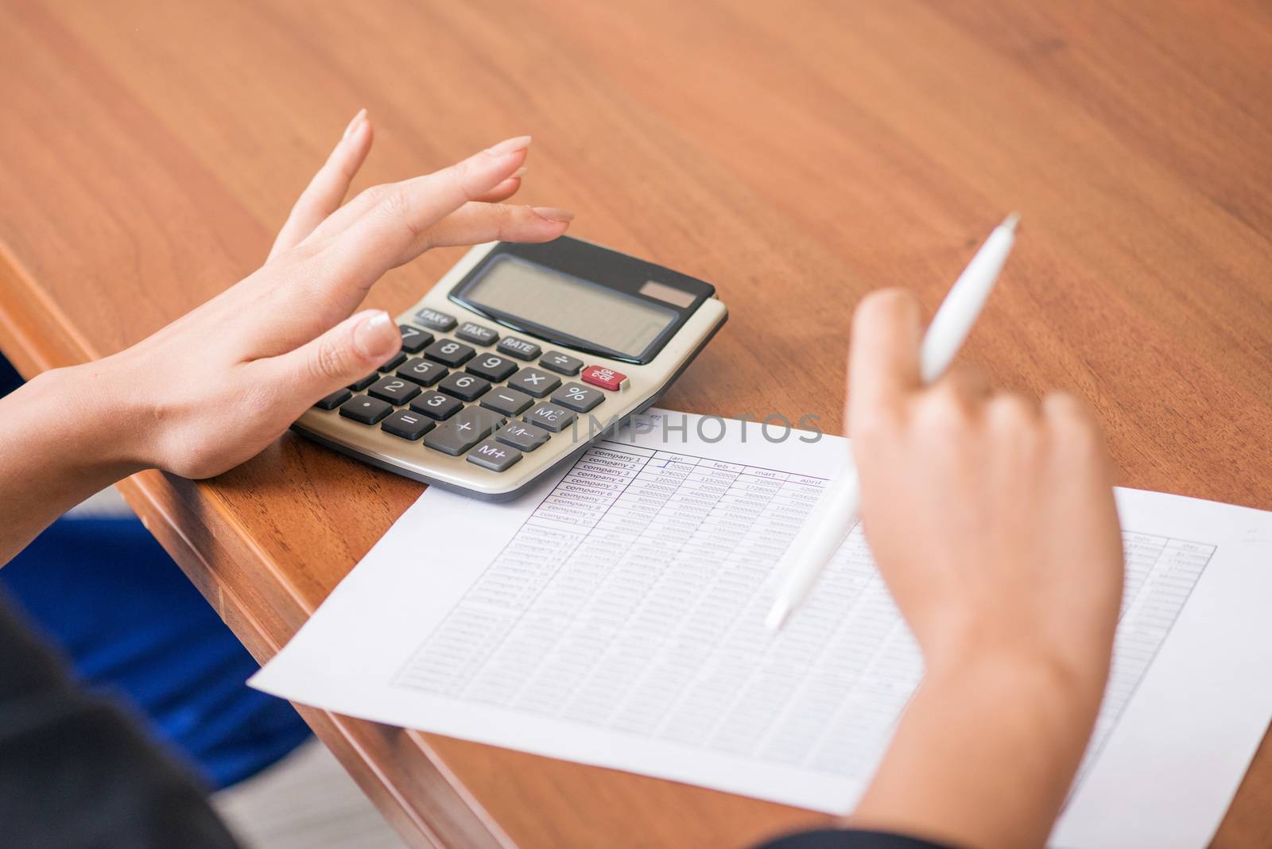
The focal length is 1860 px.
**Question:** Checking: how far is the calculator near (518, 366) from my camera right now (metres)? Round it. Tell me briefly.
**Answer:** In this image, the depth of the calculator near (518, 366) is roughly 0.64 metres.

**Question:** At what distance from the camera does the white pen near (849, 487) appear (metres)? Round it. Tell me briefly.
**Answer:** The white pen near (849, 487) lies at roughly 0.52 metres from the camera.

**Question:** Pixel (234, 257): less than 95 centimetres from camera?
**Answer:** Yes

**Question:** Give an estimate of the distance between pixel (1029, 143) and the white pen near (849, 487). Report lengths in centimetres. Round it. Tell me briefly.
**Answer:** The actual distance between pixel (1029, 143) and the white pen near (849, 487) is close to 30 centimetres.

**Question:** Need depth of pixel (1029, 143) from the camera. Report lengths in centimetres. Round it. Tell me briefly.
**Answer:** Pixel (1029, 143) has a depth from the camera of 78 centimetres.

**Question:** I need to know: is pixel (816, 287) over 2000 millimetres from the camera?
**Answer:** No

